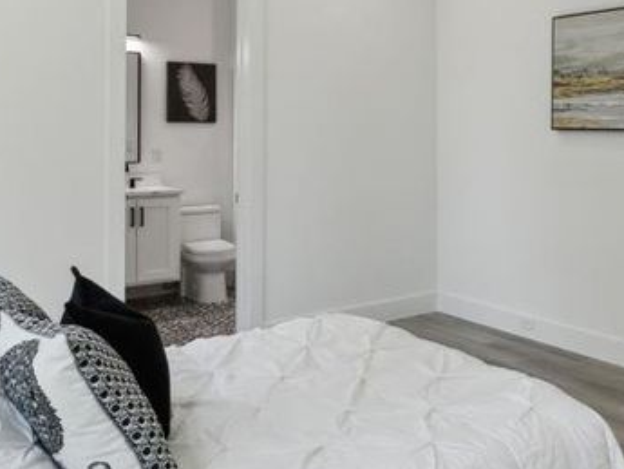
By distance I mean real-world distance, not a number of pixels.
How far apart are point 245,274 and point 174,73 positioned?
2.45 metres

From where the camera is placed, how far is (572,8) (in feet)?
13.9

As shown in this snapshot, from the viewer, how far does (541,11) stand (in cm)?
447

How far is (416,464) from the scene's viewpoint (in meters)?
1.81

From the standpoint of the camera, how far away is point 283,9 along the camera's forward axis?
15.7 feet

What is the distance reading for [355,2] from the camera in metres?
5.02

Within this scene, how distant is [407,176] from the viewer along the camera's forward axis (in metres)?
5.39

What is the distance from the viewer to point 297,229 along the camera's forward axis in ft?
16.4

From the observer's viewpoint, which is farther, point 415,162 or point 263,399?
point 415,162

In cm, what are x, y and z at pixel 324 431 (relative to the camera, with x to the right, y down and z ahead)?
(5, 48, 203)

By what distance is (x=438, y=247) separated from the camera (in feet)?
18.3

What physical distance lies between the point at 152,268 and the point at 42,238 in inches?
73.5

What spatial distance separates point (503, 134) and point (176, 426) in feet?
11.0

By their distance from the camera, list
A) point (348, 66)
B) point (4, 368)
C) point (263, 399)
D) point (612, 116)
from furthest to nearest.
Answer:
1. point (348, 66)
2. point (612, 116)
3. point (263, 399)
4. point (4, 368)

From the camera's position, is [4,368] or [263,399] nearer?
[4,368]

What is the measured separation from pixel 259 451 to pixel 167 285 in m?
4.58

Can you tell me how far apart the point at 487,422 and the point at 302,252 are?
3.12m

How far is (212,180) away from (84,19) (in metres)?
2.72

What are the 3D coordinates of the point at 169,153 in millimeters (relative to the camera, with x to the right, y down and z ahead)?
(-1119, -704, 6683)

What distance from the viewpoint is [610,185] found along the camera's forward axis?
4137 millimetres

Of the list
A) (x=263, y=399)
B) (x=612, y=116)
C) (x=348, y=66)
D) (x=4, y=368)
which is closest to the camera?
(x=4, y=368)

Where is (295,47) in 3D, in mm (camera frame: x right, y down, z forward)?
(-86, -1181, 4849)
